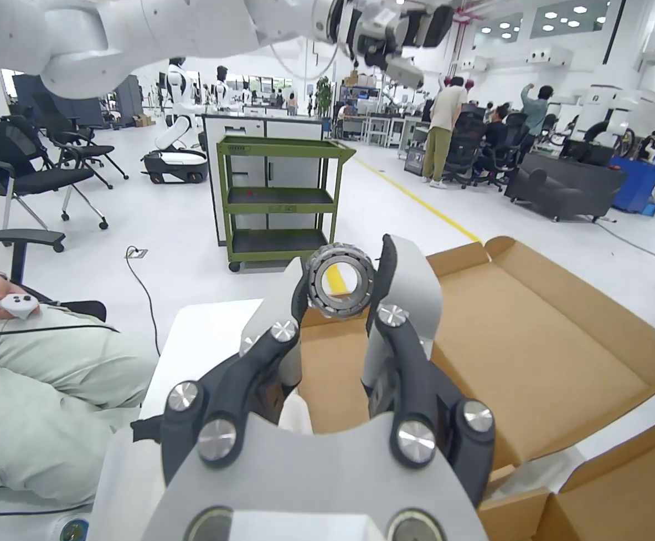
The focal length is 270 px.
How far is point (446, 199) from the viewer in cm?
291.5

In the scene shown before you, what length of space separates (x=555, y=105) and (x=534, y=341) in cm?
376.9

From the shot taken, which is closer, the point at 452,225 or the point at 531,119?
the point at 452,225

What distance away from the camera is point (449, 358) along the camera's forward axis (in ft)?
1.24

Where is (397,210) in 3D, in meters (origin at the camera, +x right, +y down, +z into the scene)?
(0.654, -0.568, 2.497)

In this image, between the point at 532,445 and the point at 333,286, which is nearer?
the point at 532,445

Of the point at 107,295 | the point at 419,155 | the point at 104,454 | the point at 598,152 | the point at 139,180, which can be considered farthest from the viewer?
the point at 419,155

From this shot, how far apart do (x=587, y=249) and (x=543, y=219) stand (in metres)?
0.61

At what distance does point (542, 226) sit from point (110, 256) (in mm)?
3613

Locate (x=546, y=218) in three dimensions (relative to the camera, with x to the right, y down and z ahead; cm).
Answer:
(231.5, -55.0, 266.3)

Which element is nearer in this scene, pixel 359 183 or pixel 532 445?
pixel 532 445

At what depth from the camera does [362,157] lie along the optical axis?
13.924 ft

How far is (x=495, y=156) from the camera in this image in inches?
123.22

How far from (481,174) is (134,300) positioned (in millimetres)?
4055

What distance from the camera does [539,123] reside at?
275.4 cm

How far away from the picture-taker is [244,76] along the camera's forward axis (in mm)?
4453

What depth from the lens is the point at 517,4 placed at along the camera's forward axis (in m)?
4.26

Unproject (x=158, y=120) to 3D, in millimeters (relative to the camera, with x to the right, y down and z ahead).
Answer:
(-3287, -2905, 4879)

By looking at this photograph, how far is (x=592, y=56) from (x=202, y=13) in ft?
21.62

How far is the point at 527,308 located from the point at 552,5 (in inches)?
278.76

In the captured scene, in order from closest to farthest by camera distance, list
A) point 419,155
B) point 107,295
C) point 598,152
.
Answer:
1. point 107,295
2. point 598,152
3. point 419,155

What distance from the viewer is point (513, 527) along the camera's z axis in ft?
0.80

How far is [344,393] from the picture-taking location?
0.40 meters
